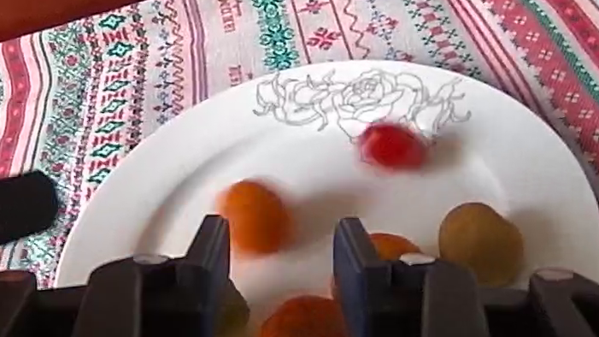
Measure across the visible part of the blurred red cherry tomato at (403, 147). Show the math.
True size ≈ 3.0 cm
Endpoints: (357, 147), (429, 147)
Apparent size = 429 − 357 = 72 px
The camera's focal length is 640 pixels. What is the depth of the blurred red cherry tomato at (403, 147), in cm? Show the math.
Depth = focal length × true size ÷ apparent size = 640 × 3.0 ÷ 72 = 26.7 cm
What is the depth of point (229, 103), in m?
0.302
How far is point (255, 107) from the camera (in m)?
0.299
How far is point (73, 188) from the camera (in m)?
0.297
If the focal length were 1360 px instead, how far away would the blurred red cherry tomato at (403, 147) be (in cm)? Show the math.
Depth = focal length × true size ÷ apparent size = 1360 × 3.0 ÷ 72 = 56.7 cm
